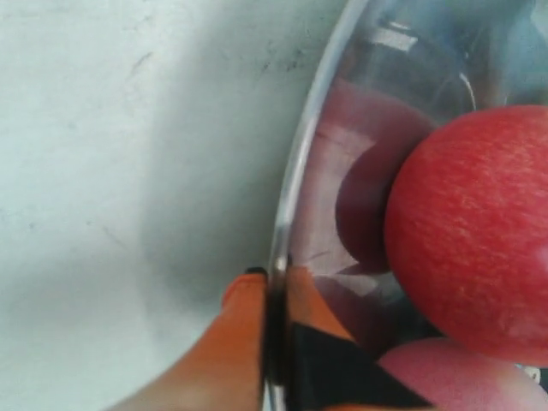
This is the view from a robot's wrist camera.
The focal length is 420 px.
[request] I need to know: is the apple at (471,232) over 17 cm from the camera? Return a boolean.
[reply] false
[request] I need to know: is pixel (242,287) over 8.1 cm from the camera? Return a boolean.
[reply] true
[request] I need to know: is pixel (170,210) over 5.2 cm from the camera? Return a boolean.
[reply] true
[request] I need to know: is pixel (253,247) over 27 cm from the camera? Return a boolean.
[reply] false
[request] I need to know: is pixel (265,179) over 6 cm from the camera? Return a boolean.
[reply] true
